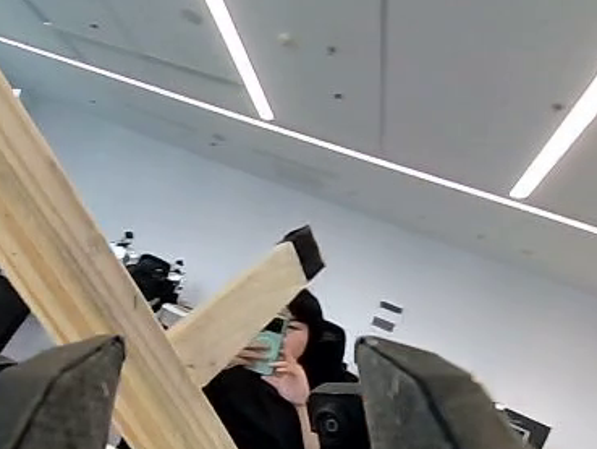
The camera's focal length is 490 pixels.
the camera and the spot at (10, 406) less than 1 inch apart?
Answer: No.
In three-dimensional space, how far apart are the spot at (372, 401) and the spot at (23, 380), in inches?
Answer: 2 inches.
What's nearer the camera in this picture, the spot at (419, 404) or the spot at (372, 401)?
Answer: The spot at (419, 404).
Which would the camera see as farther away: the spot at (146, 433) or the spot at (23, 380)?
Answer: The spot at (146, 433).
How much distance separates the camera from the spot at (78, 347), in inches?
Answer: 3 inches.
Tell me the distance between the spot at (419, 404) and the spot at (10, 406). Measure in inches.
Answer: 2 inches.
Please verify whether the lens is less than 6 inches from the spot at (494, 431).
Answer: Yes.
